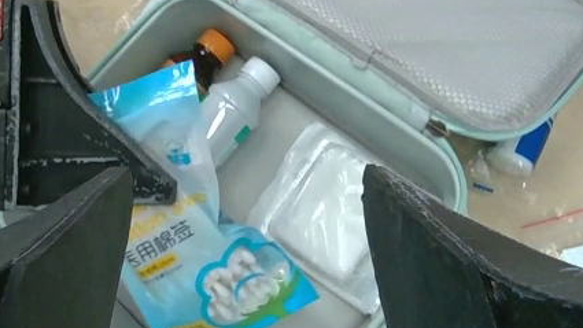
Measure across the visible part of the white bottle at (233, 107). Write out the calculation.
Actual span ≈ 4.3 cm
Endpoints: (211, 87), (255, 127)
Span in the image = √((255 − 211)² + (127 − 87)²) = 59 px
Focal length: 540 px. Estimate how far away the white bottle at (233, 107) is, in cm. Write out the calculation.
Distance = focal length × actual span ÷ span in the image = 540 × 4.3 ÷ 59 = 39.4 cm
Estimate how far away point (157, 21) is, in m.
0.393
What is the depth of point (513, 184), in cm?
37.0
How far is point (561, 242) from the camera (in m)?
0.353
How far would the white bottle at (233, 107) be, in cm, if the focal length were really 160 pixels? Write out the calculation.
Distance = focal length × actual span ÷ span in the image = 160 × 4.3 ÷ 59 = 11.7 cm
